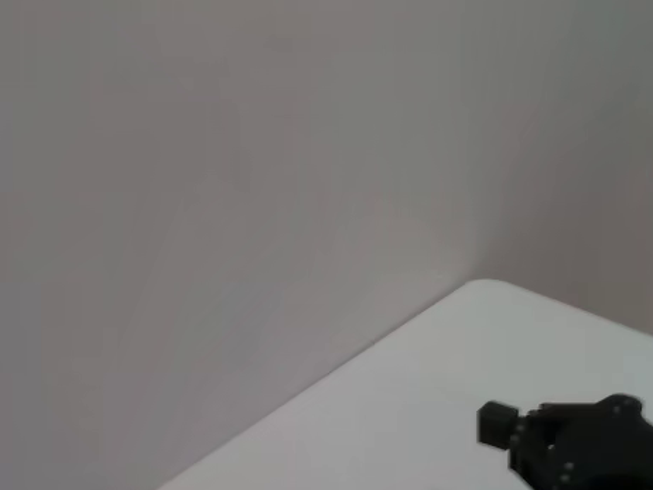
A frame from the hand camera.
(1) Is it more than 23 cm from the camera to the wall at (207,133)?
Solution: Yes.
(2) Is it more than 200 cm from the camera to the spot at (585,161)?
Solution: No.
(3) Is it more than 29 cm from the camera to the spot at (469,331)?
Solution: Yes.
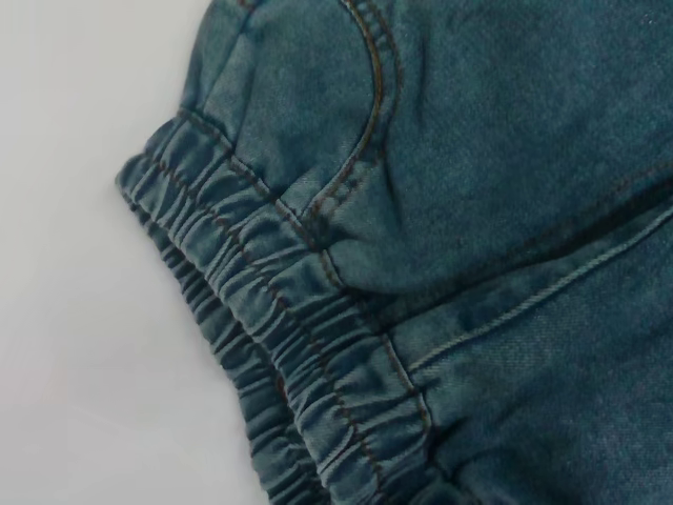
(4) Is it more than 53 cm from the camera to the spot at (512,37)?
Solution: No.
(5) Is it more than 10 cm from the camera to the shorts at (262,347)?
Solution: Yes.
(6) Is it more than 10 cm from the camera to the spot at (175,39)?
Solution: Yes.
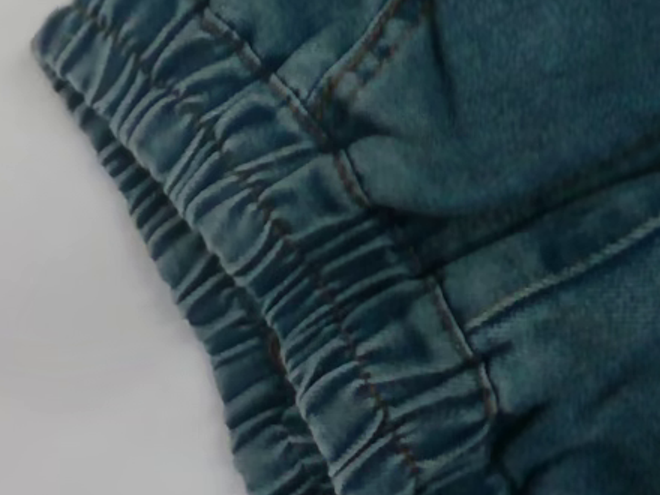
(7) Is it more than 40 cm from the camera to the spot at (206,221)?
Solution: No.
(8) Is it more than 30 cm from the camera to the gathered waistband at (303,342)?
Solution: No.
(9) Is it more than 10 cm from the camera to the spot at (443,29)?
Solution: Yes.
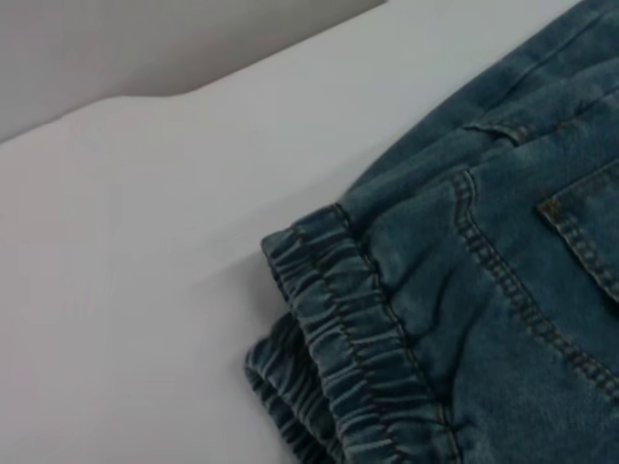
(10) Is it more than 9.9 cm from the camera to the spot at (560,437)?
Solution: Yes.
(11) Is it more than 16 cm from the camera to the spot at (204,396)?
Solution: Yes.
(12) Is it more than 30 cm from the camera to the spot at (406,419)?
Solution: No.
